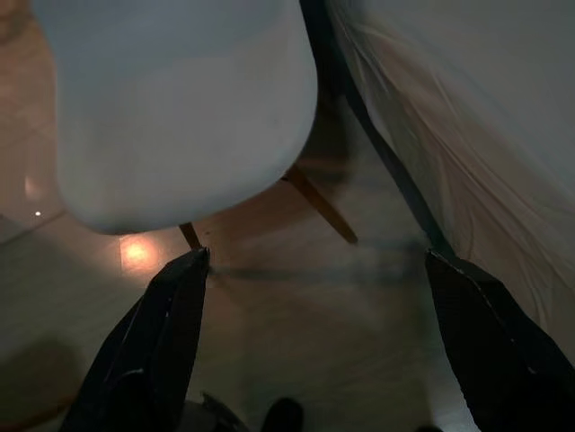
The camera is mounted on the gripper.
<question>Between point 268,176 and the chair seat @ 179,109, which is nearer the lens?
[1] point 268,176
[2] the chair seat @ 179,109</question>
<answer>[1]</answer>
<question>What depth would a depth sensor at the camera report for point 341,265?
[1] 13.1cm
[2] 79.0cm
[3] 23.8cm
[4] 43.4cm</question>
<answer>[2]</answer>
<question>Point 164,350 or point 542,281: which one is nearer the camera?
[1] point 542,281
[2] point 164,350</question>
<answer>[2]</answer>
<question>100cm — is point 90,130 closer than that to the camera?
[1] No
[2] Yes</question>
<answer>[2]</answer>
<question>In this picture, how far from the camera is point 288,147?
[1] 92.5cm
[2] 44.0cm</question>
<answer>[2]</answer>
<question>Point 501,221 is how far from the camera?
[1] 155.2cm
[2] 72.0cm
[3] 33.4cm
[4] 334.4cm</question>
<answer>[3]</answer>
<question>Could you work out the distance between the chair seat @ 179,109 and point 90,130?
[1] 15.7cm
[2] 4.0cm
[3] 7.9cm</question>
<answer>[1]</answer>
